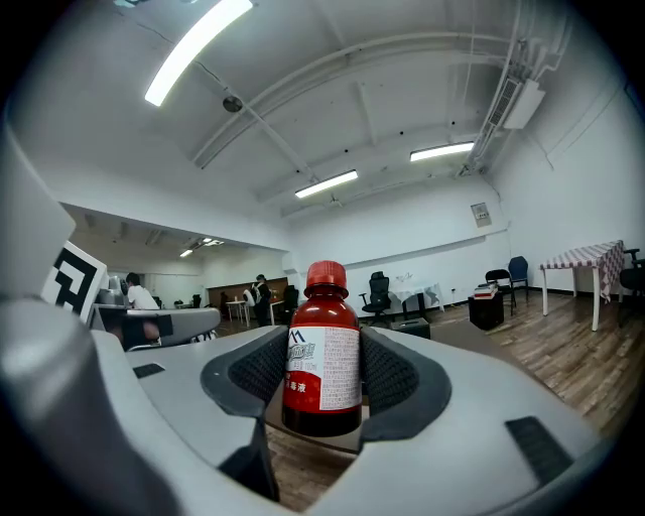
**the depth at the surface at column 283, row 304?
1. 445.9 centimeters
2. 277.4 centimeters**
1

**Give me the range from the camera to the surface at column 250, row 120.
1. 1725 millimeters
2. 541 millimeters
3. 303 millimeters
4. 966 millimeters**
1

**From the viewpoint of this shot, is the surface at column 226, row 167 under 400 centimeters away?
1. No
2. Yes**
2

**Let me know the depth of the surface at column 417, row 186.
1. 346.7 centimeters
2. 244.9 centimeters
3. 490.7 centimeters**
1

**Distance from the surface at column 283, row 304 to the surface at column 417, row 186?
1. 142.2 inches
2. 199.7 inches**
2

